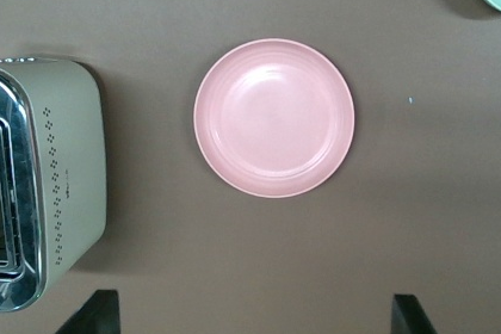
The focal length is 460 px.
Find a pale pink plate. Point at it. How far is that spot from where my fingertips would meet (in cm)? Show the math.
Where the fingertips would meet: at (256, 319), depth ≈ 16.4 cm
Pale pink plate: at (274, 117), depth ≈ 59.2 cm
Forward = object depth − fingertip depth = 59.2 − 16.4 = 42.8 cm
Right of the fingertips ≈ -0.3 cm
Down from the fingertips ≈ -9.7 cm
Distance = √(forward² + right² + down²) = √(42.8² + (-0.3)² + (-9.7)²) = 43.9 cm
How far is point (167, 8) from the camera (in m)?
0.57
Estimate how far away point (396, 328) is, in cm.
14.3
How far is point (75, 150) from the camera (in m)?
0.51
